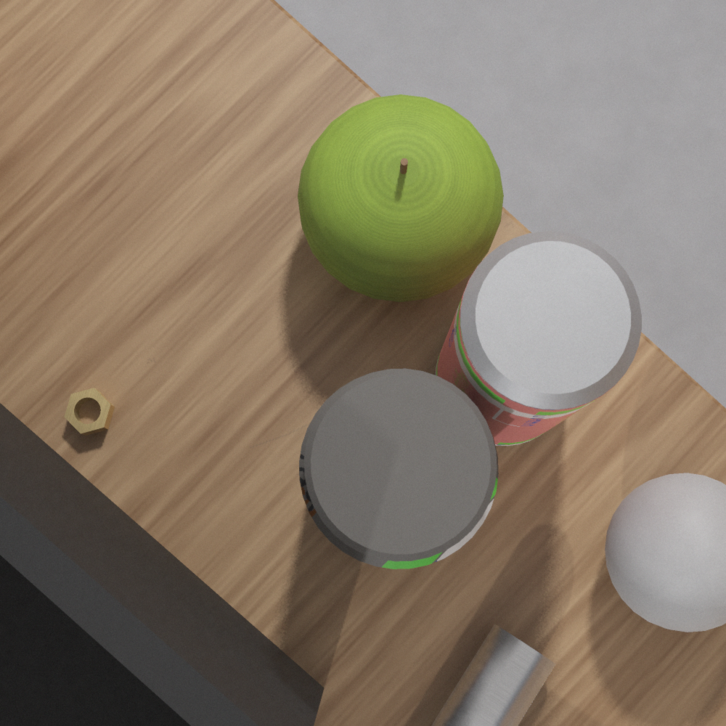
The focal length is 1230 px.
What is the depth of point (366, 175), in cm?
42.8
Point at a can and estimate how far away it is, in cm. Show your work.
Location: (541, 332)
Edges: (480, 263), (595, 399)
Size in pixels = sqrt((595 - 480)^2 + (399 - 263)^2) = 178 px
Real size: about 5.2 cm
Distance = focal length * real size / size in pixels = 1230 * 5.2 / 178 = 35.9 cm
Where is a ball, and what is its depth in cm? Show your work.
Location: (671, 552)
Edges: (665, 475), (665, 628)
Size in pixels = 628 - 475 = 153 px
Real size: about 5.4 cm
Distance = focal length * real size / size in pixels = 1230 * 5.4 / 153 = 43.4 cm
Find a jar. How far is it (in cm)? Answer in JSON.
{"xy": [398, 468], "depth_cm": 35.5}
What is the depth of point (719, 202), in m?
1.281
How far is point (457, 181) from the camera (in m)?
0.430
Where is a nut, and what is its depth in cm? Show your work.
Location: (76, 406)
Edges: (71, 394), (107, 429)
Size in pixels = sqrt((107 - 71)^2 + (429 - 394)^2) = 50 px
Real size: about 2.0 cm
Distance = focal length * real size / size in pixels = 1230 * 2.0 / 50 = 49.2 cm
